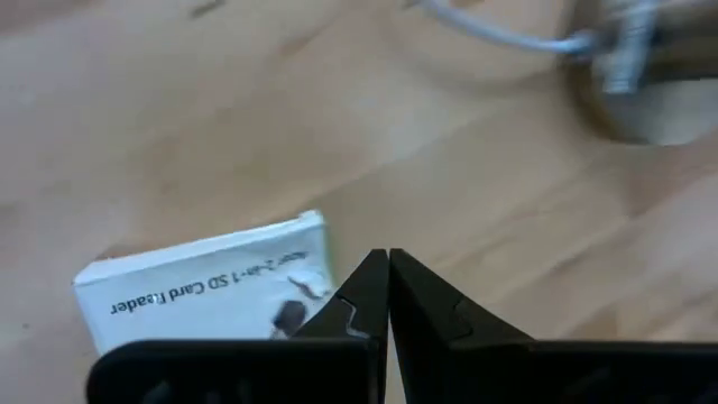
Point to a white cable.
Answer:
[494, 33]

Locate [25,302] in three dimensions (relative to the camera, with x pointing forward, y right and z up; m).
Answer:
(0.128, -0.120, -0.035)

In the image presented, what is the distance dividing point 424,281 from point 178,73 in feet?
0.36

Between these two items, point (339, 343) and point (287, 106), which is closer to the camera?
point (339, 343)

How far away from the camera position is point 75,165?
0.404ft

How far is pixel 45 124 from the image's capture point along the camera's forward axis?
0.12 metres

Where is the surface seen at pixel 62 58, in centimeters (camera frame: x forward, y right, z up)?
(11.5, -9.6, 4.7)

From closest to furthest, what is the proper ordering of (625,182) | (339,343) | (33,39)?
1. (339,343)
2. (33,39)
3. (625,182)

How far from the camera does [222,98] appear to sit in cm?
13.1

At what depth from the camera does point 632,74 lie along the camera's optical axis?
15.6cm

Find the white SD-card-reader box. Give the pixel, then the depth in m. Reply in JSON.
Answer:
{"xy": [202, 294], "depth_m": 0.127}

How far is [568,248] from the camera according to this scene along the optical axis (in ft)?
0.64

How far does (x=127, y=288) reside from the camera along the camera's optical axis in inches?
4.67

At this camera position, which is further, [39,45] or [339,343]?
[39,45]

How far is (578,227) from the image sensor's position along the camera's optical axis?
0.19 m

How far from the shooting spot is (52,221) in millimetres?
125

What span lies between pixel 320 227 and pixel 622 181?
0.542 ft

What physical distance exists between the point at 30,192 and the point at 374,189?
4.79 inches

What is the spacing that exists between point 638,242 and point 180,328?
9.44 inches
